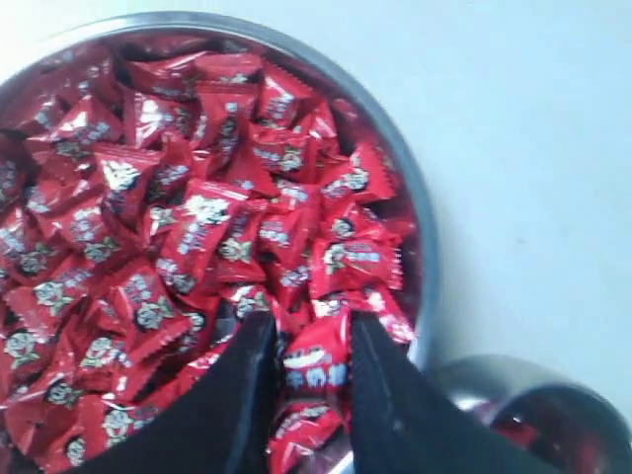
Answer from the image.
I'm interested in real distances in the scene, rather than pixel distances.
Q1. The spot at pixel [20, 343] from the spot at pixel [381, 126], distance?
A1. approx. 7.2 inches

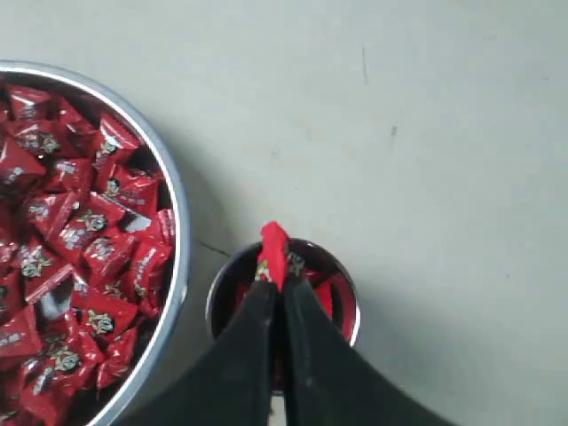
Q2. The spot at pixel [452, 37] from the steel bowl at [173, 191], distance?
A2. approx. 9.0 inches

